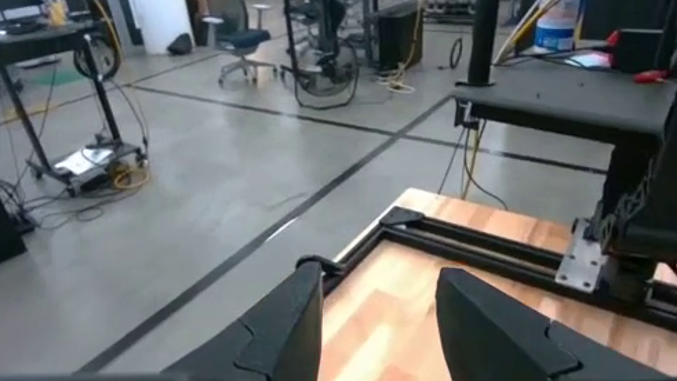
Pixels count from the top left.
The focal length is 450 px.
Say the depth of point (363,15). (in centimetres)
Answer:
446.7 centimetres
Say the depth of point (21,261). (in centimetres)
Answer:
227.0 centimetres
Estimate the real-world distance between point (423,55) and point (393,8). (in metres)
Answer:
0.801 metres
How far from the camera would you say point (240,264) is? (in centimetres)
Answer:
212.1 centimetres
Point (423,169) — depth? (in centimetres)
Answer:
280.9 centimetres
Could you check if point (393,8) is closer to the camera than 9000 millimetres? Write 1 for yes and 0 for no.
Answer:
1
